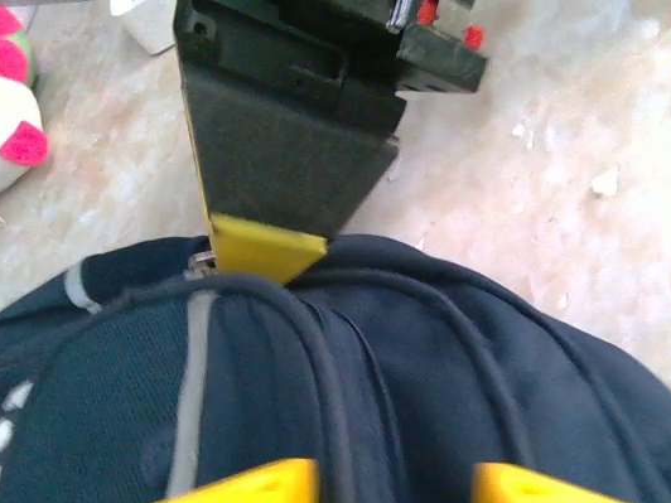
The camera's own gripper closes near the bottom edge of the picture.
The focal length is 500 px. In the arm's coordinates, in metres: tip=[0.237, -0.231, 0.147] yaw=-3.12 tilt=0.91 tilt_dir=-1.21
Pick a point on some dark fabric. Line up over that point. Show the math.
Dark fabric: at (400, 416)
Spot straight below the gripper: (446, 492)
Offset right in the image ≈ -0.012 m
Offset up in the image ≈ 0.019 m
Image right, in the arm's axes = (cos(yaw), sin(yaw)) = (cos(-3.12), sin(-3.12)) = (-1.000, -0.022)
Image up, in the arm's axes = (-sin(yaw), cos(yaw)) = (0.022, -1.000)
Move = offset right × image right + offset up × image up = -0.012 × (-1.000, -0.022) + 0.019 × (0.022, -1.000) = (0.012, -0.019) m
Goal = tip + move = (0.237, -0.231) + (0.012, -0.019) = (0.249, -0.250) m
Length of the move = √(0.012² + (-0.019)²) = 0.022 m
Already lined up (within 0.02 m)? 0.022 ≥ 0.02, so no
